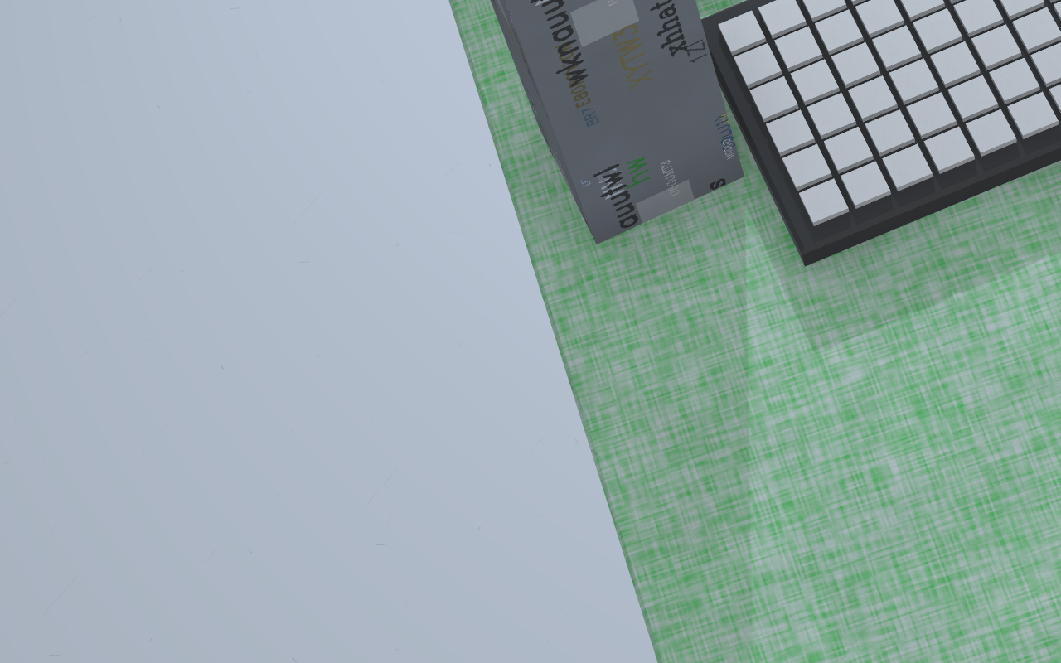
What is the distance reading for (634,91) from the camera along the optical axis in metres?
1.22

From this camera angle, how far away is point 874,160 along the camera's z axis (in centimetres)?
128.1

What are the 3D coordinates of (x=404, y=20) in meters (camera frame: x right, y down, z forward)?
(-0.089, -0.219, 2.133)

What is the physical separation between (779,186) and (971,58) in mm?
99

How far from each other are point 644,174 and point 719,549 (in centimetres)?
16.4

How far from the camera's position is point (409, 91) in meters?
2.10

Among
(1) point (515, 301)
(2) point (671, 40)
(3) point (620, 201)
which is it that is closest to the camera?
(2) point (671, 40)

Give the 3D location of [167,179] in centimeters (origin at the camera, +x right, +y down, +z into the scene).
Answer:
(-25.3, -10.6, 211.0)

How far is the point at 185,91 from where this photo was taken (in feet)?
7.03

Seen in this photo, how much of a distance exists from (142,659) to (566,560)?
0.919 feet

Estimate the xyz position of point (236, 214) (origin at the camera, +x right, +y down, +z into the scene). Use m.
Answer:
(-0.202, -0.081, 2.085)

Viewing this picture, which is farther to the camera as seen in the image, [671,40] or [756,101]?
[756,101]

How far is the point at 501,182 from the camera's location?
2053mm

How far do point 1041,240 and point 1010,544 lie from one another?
13.8cm

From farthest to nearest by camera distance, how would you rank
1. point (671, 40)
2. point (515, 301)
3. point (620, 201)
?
point (515, 301) > point (620, 201) > point (671, 40)

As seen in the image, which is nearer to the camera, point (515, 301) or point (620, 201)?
point (620, 201)

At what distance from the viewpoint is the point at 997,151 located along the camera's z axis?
1.27 meters

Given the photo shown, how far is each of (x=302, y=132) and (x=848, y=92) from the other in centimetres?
85.9

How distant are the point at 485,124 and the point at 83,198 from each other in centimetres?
28.8

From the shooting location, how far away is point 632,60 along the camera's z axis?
1205 millimetres

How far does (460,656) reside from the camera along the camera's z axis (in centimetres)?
189.6

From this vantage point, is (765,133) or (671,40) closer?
(671,40)

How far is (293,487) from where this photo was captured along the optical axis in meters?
1.98
